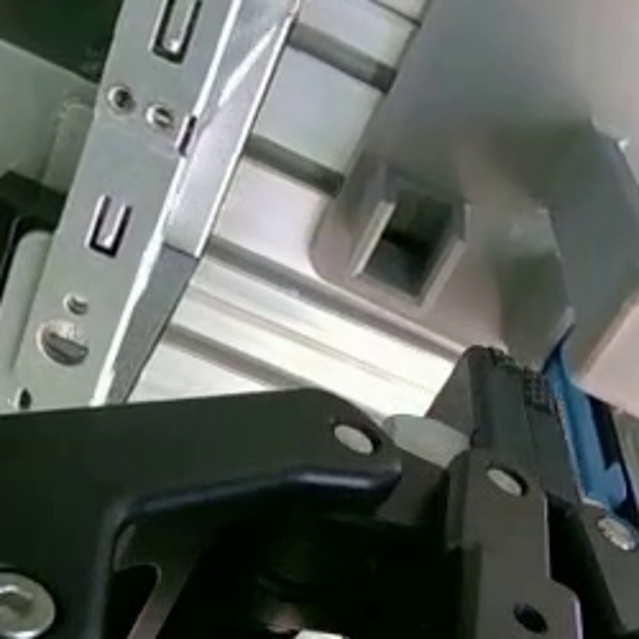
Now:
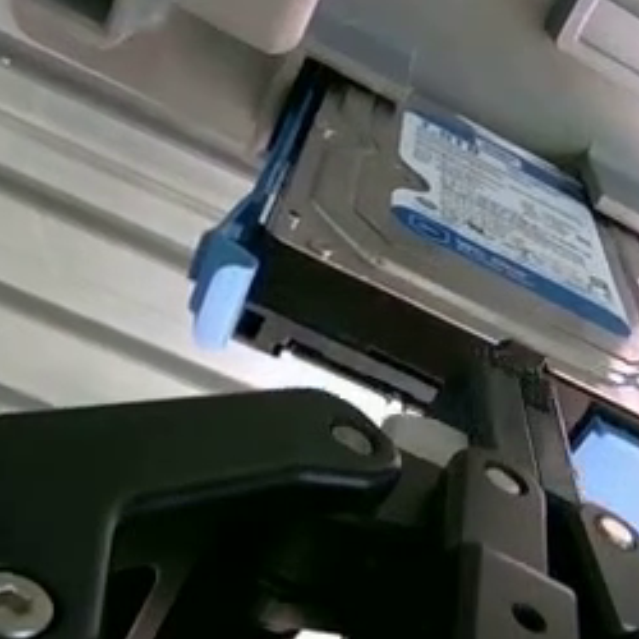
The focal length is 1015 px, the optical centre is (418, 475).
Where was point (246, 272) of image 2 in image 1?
hidden
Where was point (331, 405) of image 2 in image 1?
on the gripper
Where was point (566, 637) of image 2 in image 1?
on the gripper
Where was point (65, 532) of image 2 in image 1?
on the gripper
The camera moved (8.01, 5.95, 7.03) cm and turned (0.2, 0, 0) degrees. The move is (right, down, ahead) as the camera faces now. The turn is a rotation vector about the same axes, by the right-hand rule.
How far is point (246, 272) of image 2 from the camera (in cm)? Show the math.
Same point in image 1: hidden, so can't triangulate
Estimated depth ≈ 16.7 cm
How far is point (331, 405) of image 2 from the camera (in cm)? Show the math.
Same point in image 1: it moves with the camera, so can't triangulate
Estimated depth ≈ 11.7 cm
